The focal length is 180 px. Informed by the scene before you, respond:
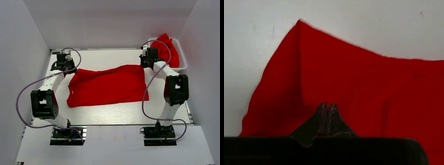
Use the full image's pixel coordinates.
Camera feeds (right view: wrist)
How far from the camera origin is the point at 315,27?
26.9 centimetres

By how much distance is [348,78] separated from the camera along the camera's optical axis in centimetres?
27.9

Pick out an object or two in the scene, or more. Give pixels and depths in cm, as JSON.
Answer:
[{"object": "shirt", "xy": [375, 90], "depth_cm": 29.4}]

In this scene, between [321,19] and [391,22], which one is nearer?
[321,19]

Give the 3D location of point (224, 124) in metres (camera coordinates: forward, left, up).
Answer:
(0.239, 0.149, -0.058)

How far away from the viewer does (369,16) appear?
295 millimetres

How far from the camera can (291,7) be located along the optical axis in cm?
25.7

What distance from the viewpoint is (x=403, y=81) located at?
31.8 centimetres

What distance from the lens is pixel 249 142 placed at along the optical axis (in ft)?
0.112

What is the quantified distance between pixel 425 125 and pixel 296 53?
28.5 cm

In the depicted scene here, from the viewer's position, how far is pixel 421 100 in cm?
34.0

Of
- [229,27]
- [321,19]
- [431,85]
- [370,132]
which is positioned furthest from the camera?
[431,85]

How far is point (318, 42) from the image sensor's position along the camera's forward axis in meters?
0.270

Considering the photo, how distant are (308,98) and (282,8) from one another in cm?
13.3

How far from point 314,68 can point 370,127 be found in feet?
0.459

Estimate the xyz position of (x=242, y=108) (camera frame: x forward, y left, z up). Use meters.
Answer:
(0.244, 0.127, -0.036)

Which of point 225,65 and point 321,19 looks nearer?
point 225,65

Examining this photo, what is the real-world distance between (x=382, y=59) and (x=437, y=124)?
0.624 feet
